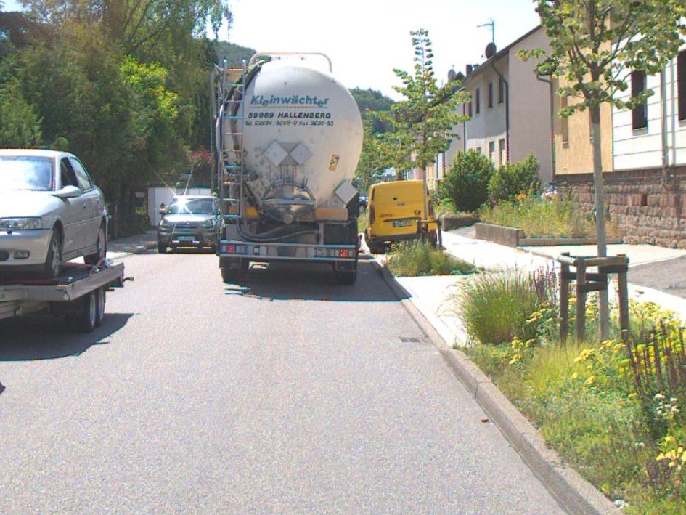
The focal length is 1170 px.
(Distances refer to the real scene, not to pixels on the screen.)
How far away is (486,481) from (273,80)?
43.3 feet

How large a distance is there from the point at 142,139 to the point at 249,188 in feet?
65.5

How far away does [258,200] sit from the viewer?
1950 centimetres

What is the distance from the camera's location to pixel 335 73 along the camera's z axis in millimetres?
19380

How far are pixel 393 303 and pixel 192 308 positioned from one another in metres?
3.31

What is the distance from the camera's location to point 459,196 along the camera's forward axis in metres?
52.4

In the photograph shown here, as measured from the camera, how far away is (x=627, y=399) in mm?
8024

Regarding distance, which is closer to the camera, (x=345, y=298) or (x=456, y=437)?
(x=456, y=437)

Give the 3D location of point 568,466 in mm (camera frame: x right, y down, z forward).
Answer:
(1232, 1090, 6587)

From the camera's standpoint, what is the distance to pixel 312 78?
19232 mm

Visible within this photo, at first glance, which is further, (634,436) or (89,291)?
(89,291)

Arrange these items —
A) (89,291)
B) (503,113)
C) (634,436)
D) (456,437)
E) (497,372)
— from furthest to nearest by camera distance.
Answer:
(503,113) → (89,291) → (497,372) → (456,437) → (634,436)

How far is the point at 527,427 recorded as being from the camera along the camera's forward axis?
7.76 metres

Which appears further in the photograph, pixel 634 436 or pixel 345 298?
pixel 345 298

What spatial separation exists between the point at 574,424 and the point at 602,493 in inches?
55.3

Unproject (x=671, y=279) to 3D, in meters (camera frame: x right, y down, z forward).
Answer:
(5.31, 0.32, 19.49)

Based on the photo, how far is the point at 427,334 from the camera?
45.5 feet

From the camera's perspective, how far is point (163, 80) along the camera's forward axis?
4109 centimetres

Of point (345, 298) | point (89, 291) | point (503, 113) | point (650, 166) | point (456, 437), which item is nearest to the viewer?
point (456, 437)

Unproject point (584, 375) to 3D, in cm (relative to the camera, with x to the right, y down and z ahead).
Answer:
(173, 81, 863)

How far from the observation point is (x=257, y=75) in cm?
1926

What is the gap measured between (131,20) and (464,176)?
52.7ft

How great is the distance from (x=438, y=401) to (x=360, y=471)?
2565mm
